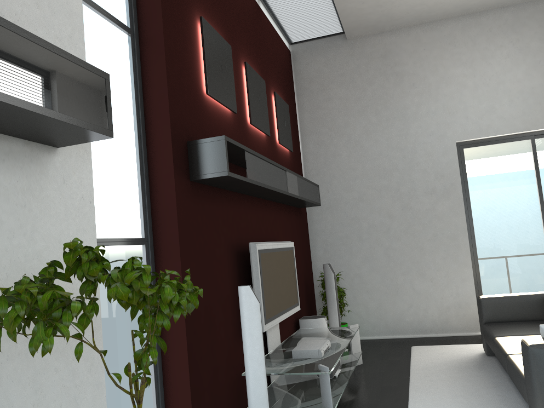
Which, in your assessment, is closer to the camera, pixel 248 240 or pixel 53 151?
pixel 53 151

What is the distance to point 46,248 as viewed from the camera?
2.14m

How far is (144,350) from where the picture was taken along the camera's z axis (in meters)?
1.66

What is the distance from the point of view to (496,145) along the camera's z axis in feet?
22.4

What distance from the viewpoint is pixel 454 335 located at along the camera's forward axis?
6706mm

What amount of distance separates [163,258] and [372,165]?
455 cm

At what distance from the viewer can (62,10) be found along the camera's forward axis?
2446mm

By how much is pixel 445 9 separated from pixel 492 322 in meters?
4.24

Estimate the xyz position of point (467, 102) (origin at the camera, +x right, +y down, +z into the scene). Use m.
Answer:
(2.76, -1.44, 6.89)

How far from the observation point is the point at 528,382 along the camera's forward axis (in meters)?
3.13

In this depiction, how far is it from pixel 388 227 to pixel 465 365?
2.41 metres

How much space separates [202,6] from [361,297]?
15.2 feet

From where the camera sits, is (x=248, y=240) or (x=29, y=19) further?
(x=248, y=240)

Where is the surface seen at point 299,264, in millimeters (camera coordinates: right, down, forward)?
(381, 831, 6632)

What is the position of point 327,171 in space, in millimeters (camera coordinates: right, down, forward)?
(842, -492, 7401)

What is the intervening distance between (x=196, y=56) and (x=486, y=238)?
486 centimetres

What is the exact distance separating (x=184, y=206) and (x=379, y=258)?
4.29m

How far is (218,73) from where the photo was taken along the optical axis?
4.33 metres

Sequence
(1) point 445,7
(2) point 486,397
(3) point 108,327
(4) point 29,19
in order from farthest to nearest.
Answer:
(1) point 445,7 > (2) point 486,397 > (3) point 108,327 > (4) point 29,19

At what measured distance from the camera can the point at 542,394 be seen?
3.03 meters

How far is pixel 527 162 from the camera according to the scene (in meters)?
6.71

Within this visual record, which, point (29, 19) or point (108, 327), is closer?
point (29, 19)

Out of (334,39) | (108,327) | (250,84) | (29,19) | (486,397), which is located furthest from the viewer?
(334,39)
